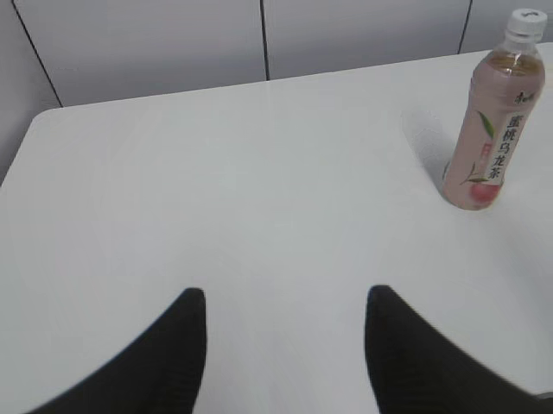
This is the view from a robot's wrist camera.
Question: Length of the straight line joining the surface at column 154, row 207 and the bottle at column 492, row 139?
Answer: Straight line: 38.2 centimeters.

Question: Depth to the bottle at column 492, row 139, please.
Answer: Roughly 42.5 centimeters from the viewpoint.

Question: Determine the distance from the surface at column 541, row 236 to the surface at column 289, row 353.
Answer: Close to 29.3 centimeters.

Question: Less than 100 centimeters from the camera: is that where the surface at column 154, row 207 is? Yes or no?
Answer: yes

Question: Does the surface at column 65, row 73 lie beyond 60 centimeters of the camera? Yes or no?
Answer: yes

